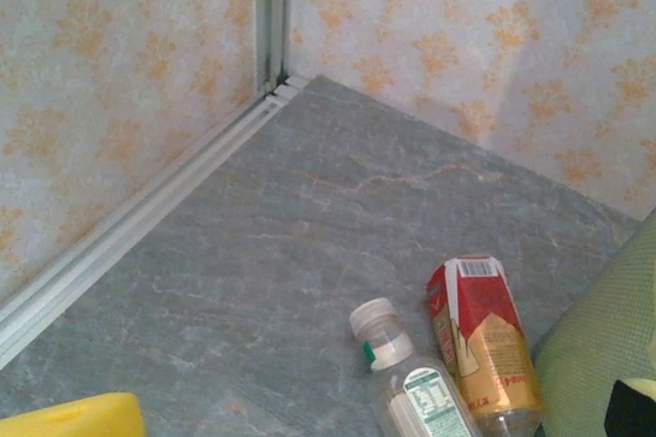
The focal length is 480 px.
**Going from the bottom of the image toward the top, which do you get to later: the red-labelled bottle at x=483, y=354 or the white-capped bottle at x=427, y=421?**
the red-labelled bottle

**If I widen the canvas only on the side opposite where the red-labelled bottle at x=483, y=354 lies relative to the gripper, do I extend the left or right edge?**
left

